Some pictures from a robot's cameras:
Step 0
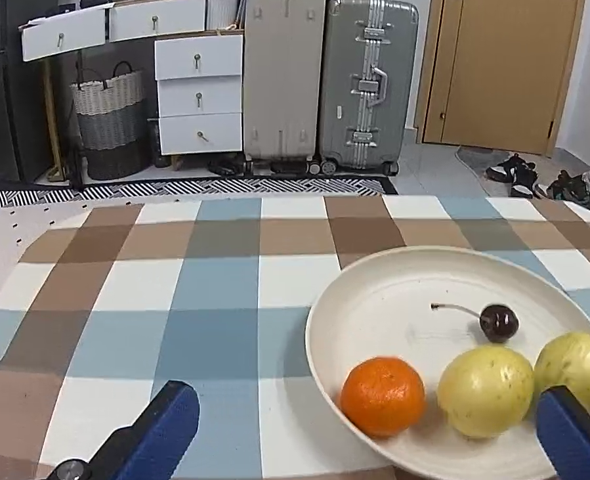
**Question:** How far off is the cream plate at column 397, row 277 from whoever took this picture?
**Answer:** 29.2 centimeters

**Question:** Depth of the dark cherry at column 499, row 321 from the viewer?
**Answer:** 23.5 centimeters

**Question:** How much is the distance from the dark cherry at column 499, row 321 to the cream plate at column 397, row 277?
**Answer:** 8.4 centimeters

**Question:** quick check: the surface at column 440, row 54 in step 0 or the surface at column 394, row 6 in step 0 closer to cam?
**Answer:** the surface at column 394, row 6 in step 0

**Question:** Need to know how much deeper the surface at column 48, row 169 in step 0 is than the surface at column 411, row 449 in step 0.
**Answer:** 153.7 centimeters

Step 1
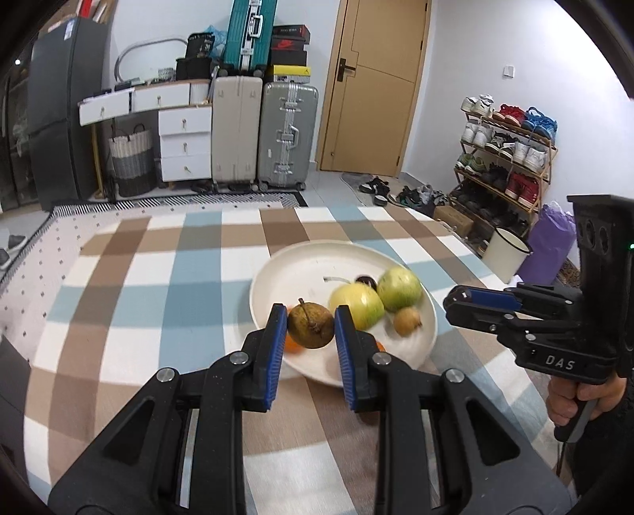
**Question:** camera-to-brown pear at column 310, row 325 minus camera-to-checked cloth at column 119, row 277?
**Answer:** -11.9 centimeters

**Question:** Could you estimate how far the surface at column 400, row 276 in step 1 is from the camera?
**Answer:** 24.3 centimeters

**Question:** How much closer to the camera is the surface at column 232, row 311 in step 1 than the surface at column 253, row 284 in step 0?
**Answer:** 6.8 centimeters

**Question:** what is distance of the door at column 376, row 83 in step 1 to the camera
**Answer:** 175.8 centimeters

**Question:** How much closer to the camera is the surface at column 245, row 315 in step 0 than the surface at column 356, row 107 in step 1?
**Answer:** 159.0 centimeters

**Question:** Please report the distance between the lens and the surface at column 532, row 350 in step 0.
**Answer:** 23.4 centimeters

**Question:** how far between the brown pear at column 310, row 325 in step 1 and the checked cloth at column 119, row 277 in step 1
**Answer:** 27.3 centimeters

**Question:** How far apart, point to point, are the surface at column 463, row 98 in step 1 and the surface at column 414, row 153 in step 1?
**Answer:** 82.9 centimeters

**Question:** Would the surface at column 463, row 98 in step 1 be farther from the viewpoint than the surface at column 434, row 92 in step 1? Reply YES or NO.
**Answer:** NO

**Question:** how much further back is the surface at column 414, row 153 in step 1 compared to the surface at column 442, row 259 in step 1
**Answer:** 180.7 centimeters

